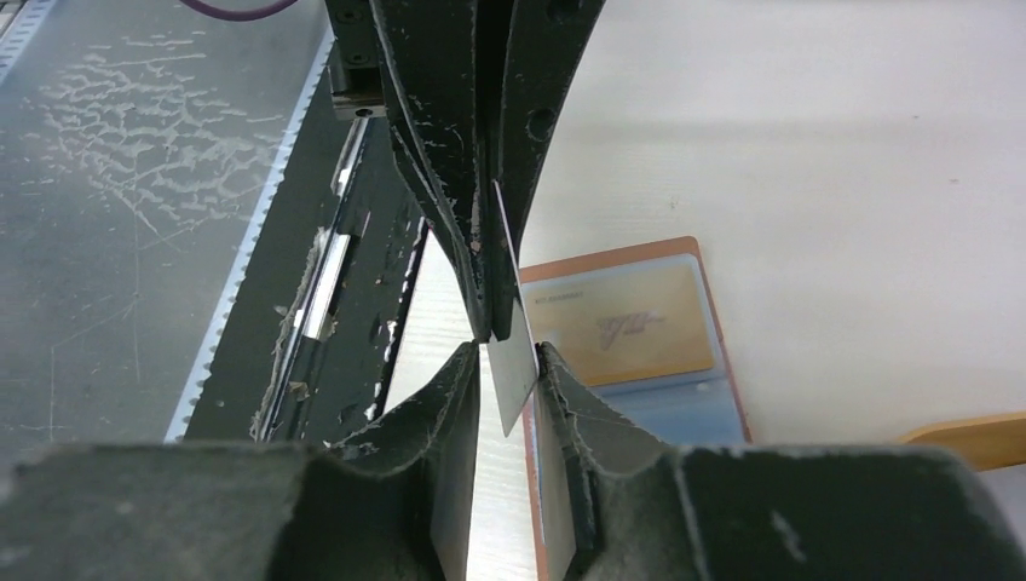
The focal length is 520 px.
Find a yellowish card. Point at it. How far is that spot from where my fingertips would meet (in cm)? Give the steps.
Where the fingertips would meet: at (504, 351), depth ≈ 15.0 cm
Yellowish card: at (621, 320), depth ≈ 26.2 cm
Ahead = object depth − fingertip depth = 26.2 − 15.0 = 11.2 cm
Right of the fingertips ≈ 5.7 cm
Down from the fingertips ≈ -0.3 cm
Straight-line distance = √(ahead² + right² + down²) = √(11.2² + 5.7² + (-0.3)²) = 12.6 cm
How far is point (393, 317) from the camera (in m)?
0.304
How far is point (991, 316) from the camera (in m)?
0.237
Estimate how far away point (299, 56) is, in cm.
41.0
